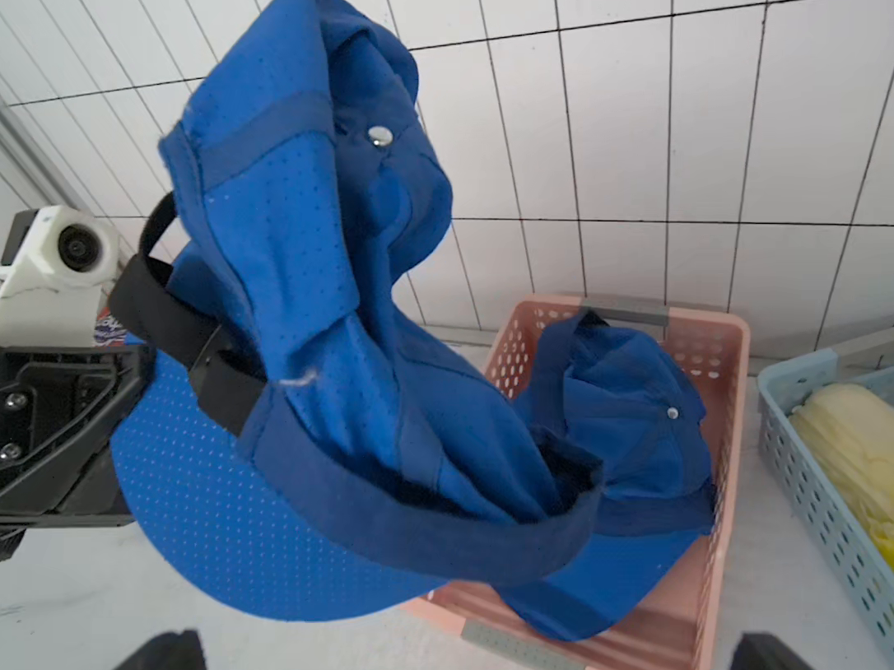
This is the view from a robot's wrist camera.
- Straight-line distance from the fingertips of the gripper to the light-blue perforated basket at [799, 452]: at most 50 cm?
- Yes
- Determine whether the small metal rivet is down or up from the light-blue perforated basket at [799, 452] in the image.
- Up
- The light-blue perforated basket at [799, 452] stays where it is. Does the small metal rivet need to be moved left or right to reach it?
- Right
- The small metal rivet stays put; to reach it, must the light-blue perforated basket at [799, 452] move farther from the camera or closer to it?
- Closer
